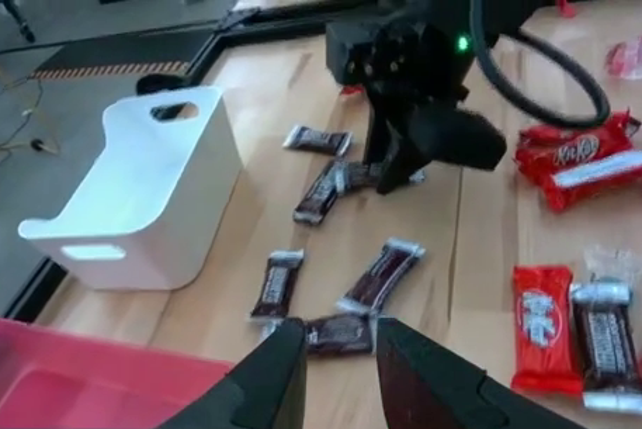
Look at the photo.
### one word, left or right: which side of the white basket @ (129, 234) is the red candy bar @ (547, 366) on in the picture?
right

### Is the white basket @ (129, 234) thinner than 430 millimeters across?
yes

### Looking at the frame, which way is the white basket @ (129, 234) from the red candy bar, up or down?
up

